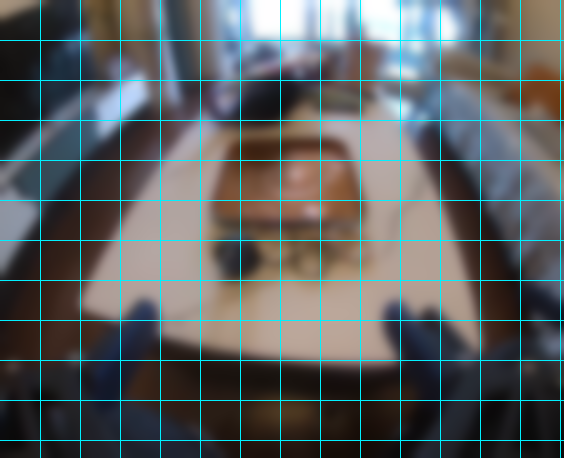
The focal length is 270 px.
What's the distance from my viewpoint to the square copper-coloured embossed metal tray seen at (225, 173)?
0.506 m
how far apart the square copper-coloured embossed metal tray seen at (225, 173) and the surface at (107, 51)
1.586 m
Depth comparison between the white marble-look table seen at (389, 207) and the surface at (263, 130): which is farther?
The surface at (263, 130)
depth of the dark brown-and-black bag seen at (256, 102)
0.566 m
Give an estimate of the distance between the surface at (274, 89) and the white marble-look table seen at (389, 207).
0.364 m
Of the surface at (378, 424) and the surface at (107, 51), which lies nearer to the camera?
The surface at (378, 424)
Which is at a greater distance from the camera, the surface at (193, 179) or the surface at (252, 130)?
The surface at (252, 130)
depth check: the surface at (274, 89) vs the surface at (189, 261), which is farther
The surface at (274, 89)
